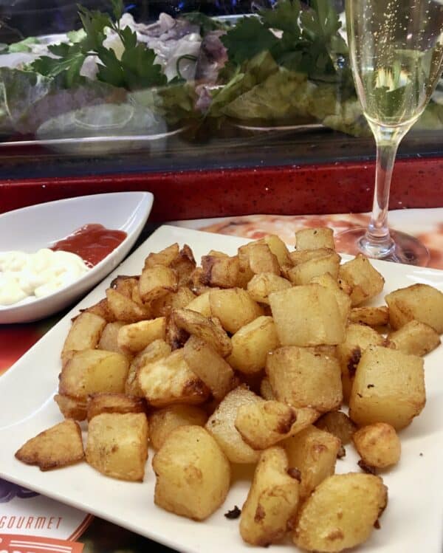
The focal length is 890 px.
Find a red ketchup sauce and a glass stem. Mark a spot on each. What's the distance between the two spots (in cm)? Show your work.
Red ketchup sauce: pixel (91, 243), depth ≈ 52.3 cm
Glass stem: pixel (382, 190), depth ≈ 50.1 cm
Offset in the image plane ≈ 17.1 cm
Depth offset = 52.3 - 50.1 = 2.2 cm
Distance = √(offset in the image plane² + depth offset²) = √(17.1² + 2.2²) = 17.2 cm
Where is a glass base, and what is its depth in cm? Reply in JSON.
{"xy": [385, 252], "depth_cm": 51.1}
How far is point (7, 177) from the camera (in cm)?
56.7
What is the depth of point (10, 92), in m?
0.561
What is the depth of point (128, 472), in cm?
36.4
